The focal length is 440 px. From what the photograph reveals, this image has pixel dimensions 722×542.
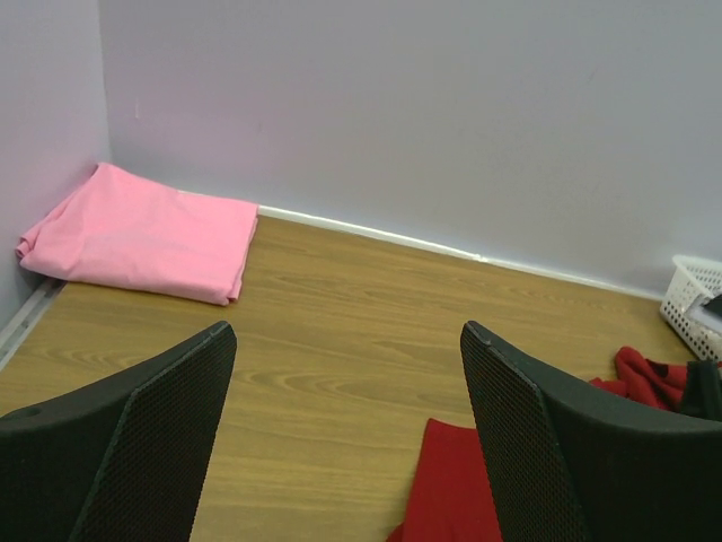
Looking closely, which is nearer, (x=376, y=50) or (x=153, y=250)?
(x=153, y=250)

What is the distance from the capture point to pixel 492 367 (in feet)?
0.382

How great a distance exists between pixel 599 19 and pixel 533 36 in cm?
8.5

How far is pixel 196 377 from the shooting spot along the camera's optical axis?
0.385 ft

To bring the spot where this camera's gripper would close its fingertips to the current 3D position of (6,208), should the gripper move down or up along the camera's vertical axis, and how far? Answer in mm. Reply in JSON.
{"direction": "up", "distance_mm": 88}

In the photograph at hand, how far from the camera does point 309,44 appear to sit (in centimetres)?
58.1

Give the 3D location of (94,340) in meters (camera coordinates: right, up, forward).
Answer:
(-0.274, -0.065, 0.445)

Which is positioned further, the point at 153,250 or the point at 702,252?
the point at 702,252

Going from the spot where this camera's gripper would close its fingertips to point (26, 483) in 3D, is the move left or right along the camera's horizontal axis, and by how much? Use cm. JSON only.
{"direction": "left", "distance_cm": 3.9}

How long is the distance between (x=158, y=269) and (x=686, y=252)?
0.892 metres

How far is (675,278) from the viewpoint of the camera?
29.99 inches

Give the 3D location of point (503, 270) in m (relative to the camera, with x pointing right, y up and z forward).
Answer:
(0.245, 0.010, 0.773)

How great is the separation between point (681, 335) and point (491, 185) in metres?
0.429

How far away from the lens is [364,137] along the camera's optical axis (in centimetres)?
66.2

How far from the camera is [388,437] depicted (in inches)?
17.87

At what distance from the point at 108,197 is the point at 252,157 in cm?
20.8

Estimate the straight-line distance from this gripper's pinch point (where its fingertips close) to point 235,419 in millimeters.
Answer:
320

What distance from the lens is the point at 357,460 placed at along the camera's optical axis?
0.425m

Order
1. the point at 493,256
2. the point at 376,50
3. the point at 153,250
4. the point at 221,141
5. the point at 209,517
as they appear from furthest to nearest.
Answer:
1. the point at 493,256
2. the point at 221,141
3. the point at 376,50
4. the point at 153,250
5. the point at 209,517

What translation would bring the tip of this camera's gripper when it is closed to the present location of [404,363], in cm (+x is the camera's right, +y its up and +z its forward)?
(5.6, -8.7, 39.1)

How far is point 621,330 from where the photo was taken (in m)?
0.729

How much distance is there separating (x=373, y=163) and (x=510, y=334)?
33.0 centimetres

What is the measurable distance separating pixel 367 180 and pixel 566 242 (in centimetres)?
38.0

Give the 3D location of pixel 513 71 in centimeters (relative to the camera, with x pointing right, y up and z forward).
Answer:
(20.7, 28.3, 60.6)

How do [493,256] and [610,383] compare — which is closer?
[610,383]

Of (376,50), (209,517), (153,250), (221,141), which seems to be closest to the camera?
(209,517)

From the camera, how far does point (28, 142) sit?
0.462m
